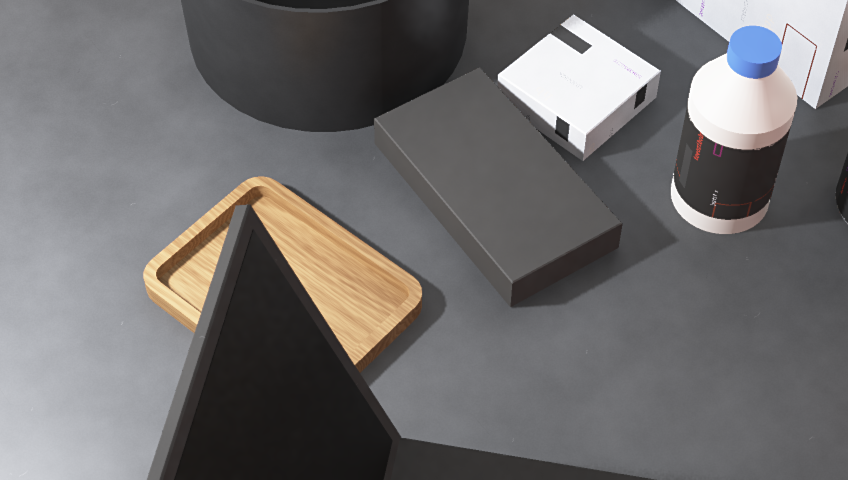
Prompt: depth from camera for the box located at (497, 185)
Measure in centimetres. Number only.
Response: 102.8

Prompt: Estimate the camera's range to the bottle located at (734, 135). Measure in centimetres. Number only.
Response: 96.4

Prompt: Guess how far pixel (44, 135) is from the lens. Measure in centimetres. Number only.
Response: 108.7

